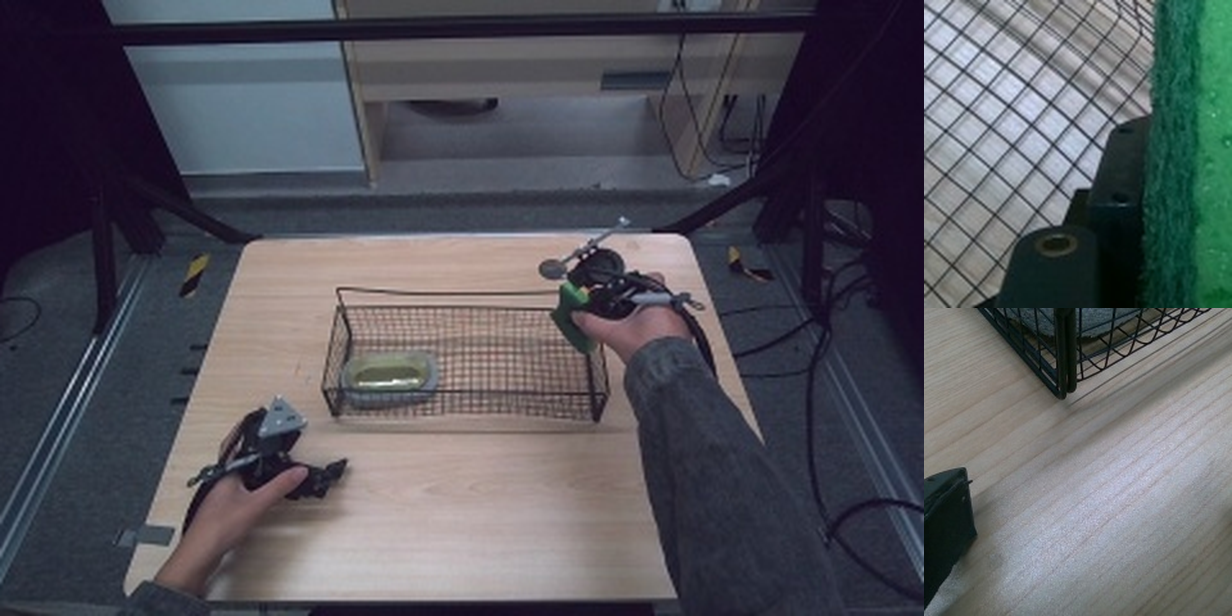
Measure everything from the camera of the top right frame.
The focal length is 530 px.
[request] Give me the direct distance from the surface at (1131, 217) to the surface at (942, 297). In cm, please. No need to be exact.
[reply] Going straight from the surface at (1131, 217) to the surface at (942, 297) covers 17 centimetres.
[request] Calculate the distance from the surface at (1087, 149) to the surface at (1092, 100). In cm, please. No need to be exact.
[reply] Taking depth into account, the surface at (1087, 149) and the surface at (1092, 100) are 2 centimetres apart.
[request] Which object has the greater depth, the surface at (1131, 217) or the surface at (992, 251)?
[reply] Measured from the camera, the farther of the surface at (1131, 217) and the surface at (992, 251) is the surface at (992, 251).
